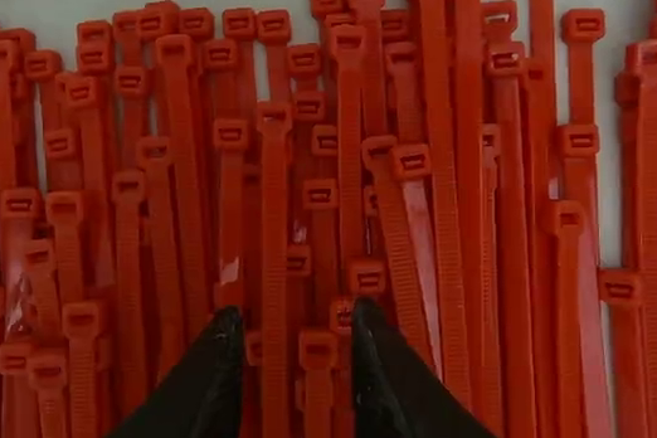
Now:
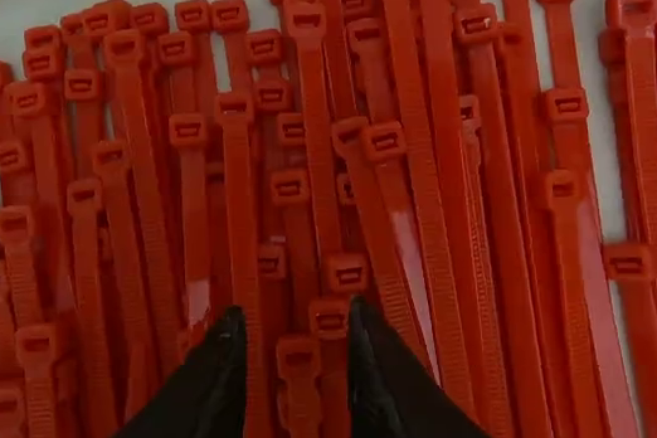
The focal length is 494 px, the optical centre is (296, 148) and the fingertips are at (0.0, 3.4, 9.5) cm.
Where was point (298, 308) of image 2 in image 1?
[319, 304]
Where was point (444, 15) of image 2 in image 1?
[477, 49]
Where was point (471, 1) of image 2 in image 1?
[502, 36]
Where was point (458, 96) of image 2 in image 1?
[482, 124]
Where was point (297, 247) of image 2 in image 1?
[323, 249]
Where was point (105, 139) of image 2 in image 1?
[149, 133]
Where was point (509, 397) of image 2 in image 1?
[502, 397]
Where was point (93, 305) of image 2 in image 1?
[132, 287]
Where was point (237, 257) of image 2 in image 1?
[268, 256]
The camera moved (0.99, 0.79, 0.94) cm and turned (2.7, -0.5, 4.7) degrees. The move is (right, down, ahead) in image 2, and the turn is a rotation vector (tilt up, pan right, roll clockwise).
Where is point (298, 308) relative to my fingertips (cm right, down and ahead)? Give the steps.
Match in image 1: (319, 304)
Lens distortion: small
With the camera's turn undone = (319, 304) rotated by (-2.7, 0.5, -4.7) degrees = (338, 327)
Parallax in x = 338 − 298 = 40 px
Pixels from centre = 338 − 296 = 42 px
Depth = (focal length × move right − pixels from centre × move ahead) / parallax = (494 × 0.99 − 42 × 0.94) / 40 = (489.06 − 39.48) / 40 = 449.58 / 40 = 11.2 cm
Right of the camera = (x − centre x) × depth / focal length = (298 − 296) × 11.2 / 494 = 0.0 cm
Down from the camera = (y − centre y) × depth / focal length = (308 − 148) × 11.2 / 494 = 3.6 cm
Offset = (right, down, depth) − fingertips = (0.0, 3.6, 11.2) − (0.0, 3.4, 9.5) = (0.0, 0.2, 1.7) cm
Between the fingers? maybe
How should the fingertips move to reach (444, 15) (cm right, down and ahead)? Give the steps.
Match in image 1: (477, 49)
Lens distortion: small
With the camera's turn undone = (477, 49) rotated by (-2.7, 0.5, -4.7) degrees = (473, 58)
Parallax in y = 58 − 15 = 43 px
Pixels from centre = 58 − 148 = -90 px
Depth = (focal length × move down − pixels from centre × move ahead) / parallax = (494 × 0.79 − (-90) × 0.94) / 43 = (390.26 − (-84.6)) / 43 = 474.86 / 43 = 11.0 cm
Right of the camera = (x − centre x) × depth / focal length = (444 − 296) × 11.0 / 494 = 3.3 cm
Down from the camera = (y − centre y) × depth / focal length = (15 − 148) × 11.0 / 494 = -3.0 cm
Offset = (right, down, depth) − fingertips = (3.3, -3.0, 11.0) − (0.0, 3.4, 9.5) = (3.3, -6.4, 1.5) cm
Between the fingers? no
